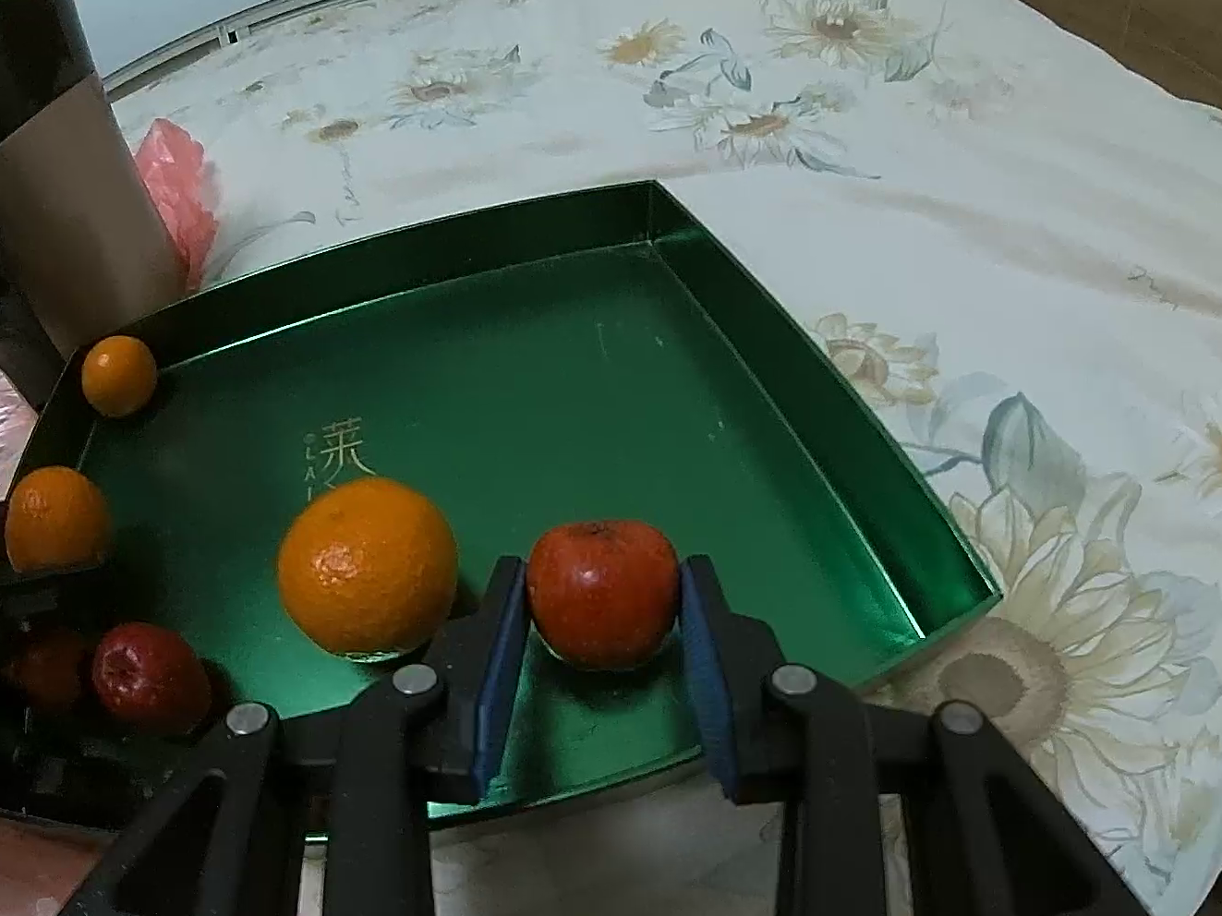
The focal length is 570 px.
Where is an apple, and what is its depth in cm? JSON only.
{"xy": [600, 581], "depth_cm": 10.3}
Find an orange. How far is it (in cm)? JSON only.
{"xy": [369, 560], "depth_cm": 11.0}
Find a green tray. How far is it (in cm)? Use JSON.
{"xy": [574, 356], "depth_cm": 20.7}
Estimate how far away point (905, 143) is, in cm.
31.2
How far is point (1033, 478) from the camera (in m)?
0.149
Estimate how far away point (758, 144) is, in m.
0.312
